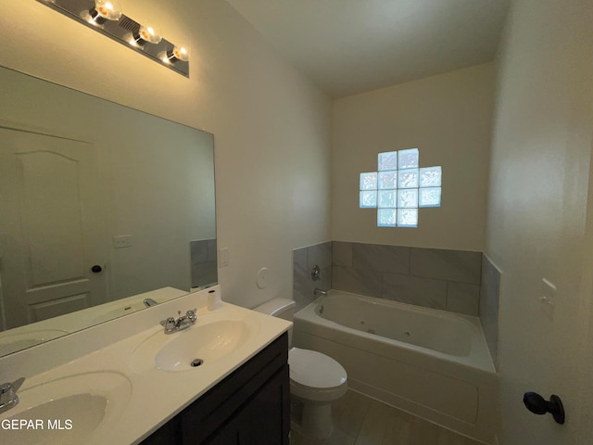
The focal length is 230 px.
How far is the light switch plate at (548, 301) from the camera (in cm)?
77.9
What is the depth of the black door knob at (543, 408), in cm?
62.8
